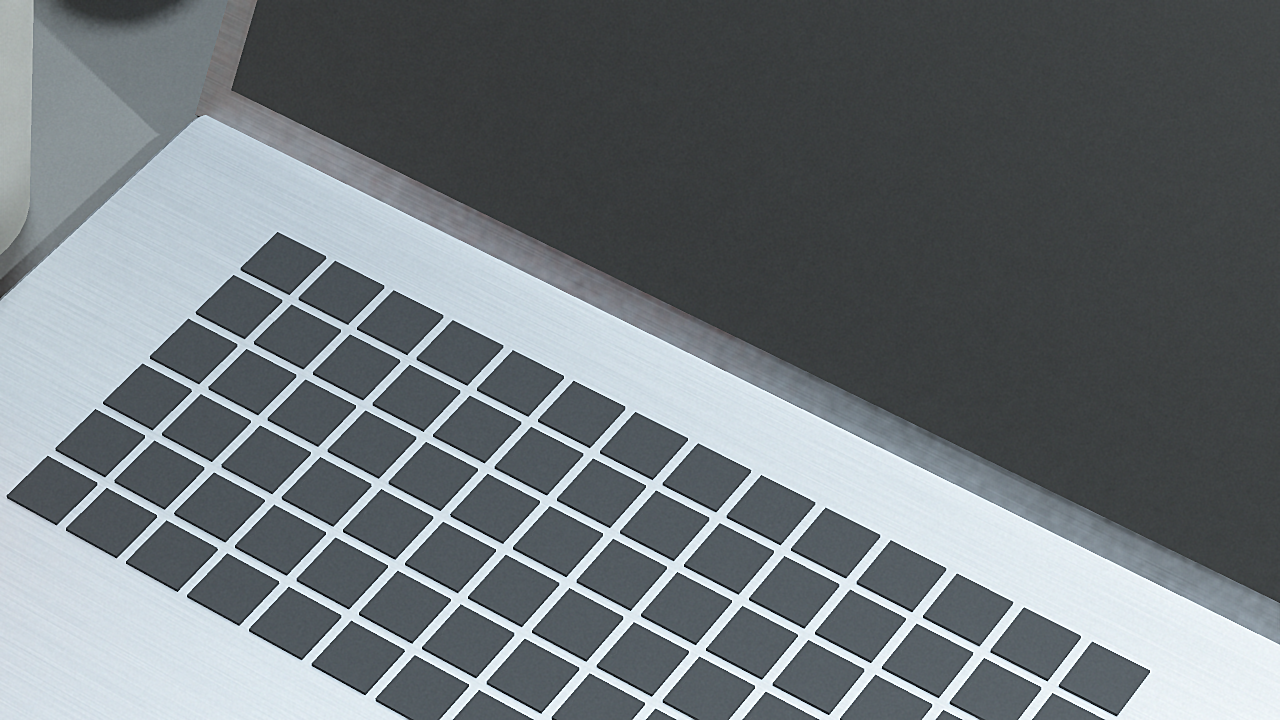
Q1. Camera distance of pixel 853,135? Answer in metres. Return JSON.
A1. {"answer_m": 1.024}

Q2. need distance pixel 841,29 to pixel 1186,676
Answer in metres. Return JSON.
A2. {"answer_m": 0.181}

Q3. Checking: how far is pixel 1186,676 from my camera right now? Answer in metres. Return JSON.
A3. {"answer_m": 0.986}

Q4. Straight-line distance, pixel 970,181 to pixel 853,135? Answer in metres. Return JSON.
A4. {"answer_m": 0.033}

